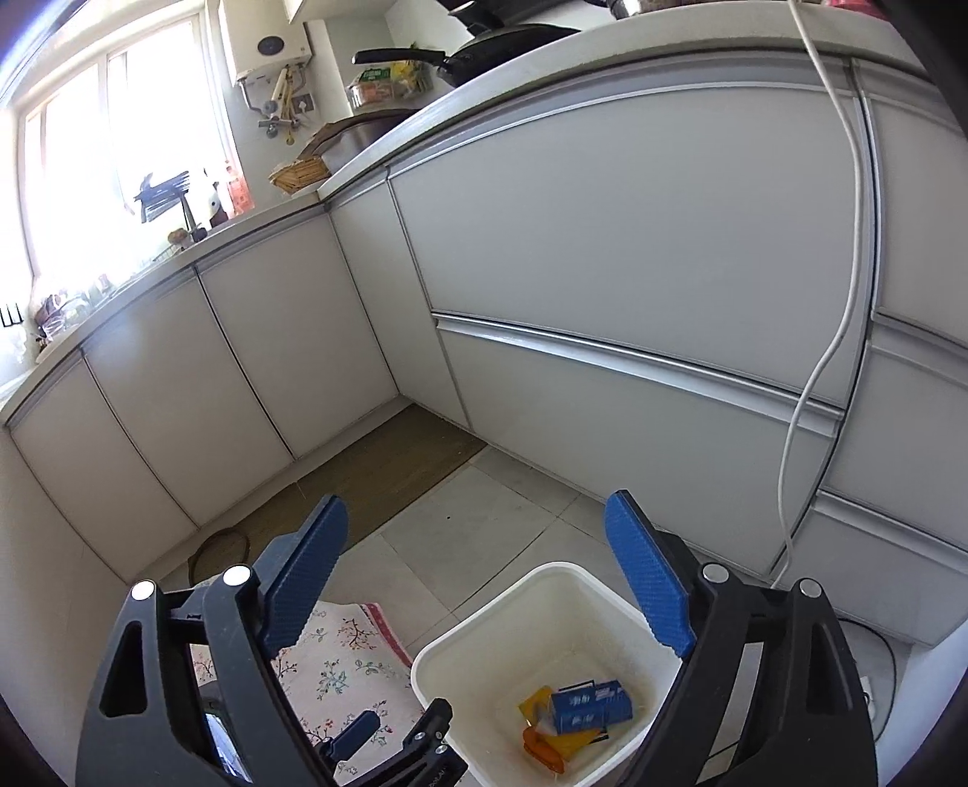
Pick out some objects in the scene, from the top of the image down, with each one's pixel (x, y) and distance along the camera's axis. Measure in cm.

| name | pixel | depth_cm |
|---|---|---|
| metal basin | [337, 143] | 66.8 |
| wicker basket | [291, 178] | 84.0 |
| brown floor mat | [390, 467] | 103.0 |
| white plastic bin | [558, 626] | 41.8 |
| floral cloth | [346, 661] | 32.5 |

